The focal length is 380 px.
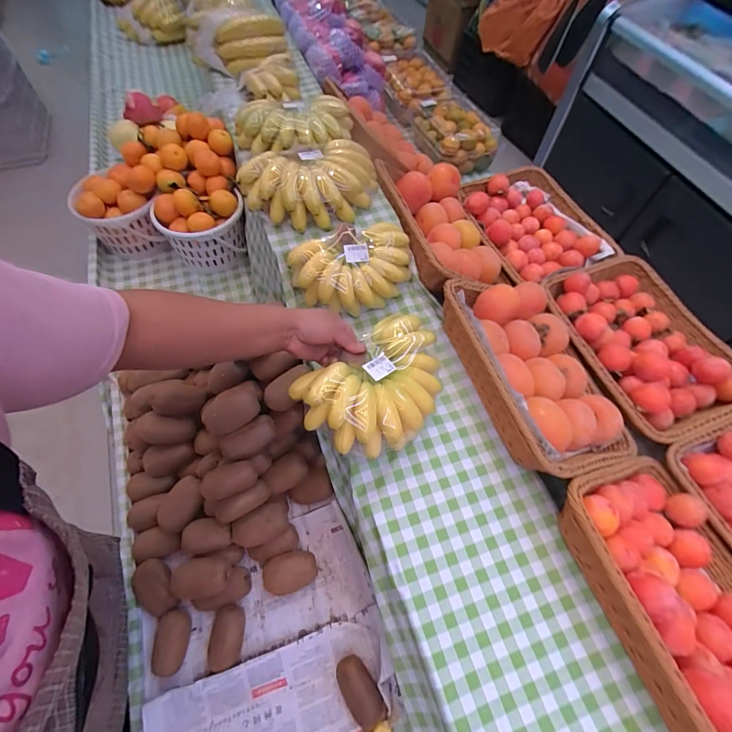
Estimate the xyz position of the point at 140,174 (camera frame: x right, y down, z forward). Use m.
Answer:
(-0.389, -0.330, 0.658)

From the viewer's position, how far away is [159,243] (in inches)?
28.88

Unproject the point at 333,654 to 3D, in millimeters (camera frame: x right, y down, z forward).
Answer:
(-47, 413, 546)

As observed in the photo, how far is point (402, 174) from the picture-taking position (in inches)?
27.94

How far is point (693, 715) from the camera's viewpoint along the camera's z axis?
13.90 inches

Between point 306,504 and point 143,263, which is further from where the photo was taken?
point 143,263

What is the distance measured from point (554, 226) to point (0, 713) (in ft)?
2.993

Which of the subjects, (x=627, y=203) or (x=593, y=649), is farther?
(x=627, y=203)

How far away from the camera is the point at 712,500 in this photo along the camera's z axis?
513mm

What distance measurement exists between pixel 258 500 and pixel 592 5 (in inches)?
56.84

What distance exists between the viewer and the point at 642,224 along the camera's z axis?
3.843 feet

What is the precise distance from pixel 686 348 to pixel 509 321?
0.287 m

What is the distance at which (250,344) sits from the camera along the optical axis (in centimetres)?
45.1

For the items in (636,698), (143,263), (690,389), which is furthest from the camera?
(143,263)

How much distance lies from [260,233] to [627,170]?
1.230 meters

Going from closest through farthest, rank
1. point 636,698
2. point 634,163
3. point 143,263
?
point 636,698, point 143,263, point 634,163

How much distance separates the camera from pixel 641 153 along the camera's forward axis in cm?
119.0

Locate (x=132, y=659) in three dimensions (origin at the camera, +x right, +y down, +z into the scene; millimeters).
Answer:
(-319, 401, 521)

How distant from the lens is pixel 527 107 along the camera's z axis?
1.257 metres

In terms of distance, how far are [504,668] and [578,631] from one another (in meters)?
0.098

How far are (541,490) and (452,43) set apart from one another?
4.581ft

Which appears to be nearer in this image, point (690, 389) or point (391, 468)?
point (391, 468)

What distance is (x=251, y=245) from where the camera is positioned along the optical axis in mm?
685
